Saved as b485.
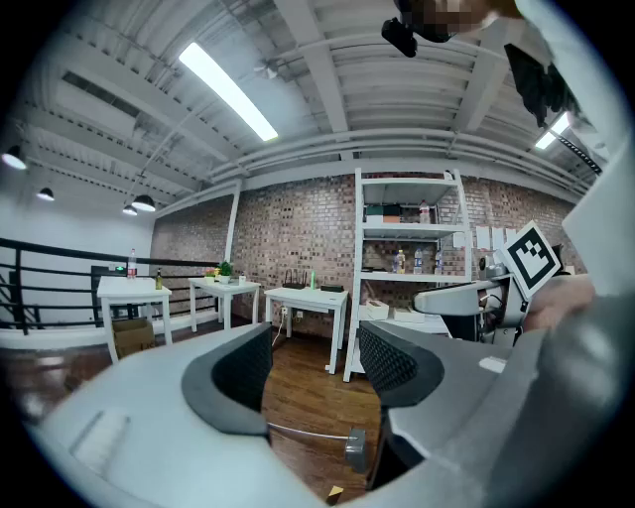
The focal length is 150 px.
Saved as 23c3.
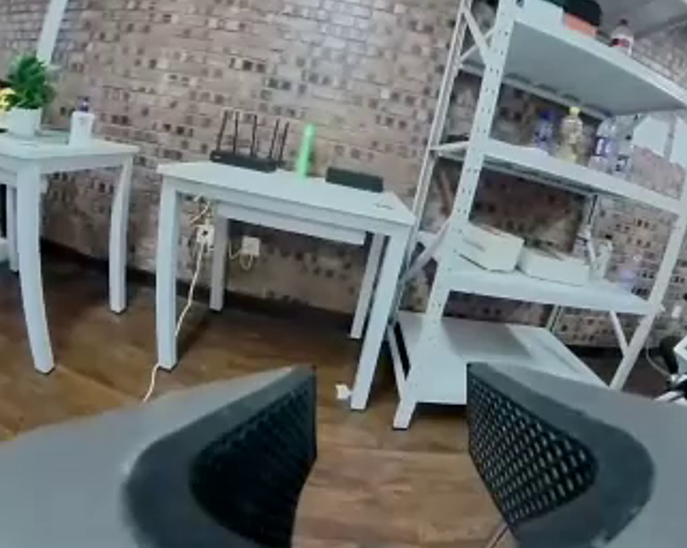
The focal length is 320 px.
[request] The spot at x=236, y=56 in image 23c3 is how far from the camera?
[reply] ~1.30 m.
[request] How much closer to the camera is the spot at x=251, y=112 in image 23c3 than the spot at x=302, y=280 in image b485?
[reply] 0.64 m.
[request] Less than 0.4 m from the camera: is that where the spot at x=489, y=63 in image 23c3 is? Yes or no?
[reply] No.
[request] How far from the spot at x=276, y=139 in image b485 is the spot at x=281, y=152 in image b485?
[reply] ~0.24 m.
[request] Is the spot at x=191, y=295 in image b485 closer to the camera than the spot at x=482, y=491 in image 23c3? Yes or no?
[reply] No.
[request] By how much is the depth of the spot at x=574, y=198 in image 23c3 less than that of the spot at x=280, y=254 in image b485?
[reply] 0.73 m.
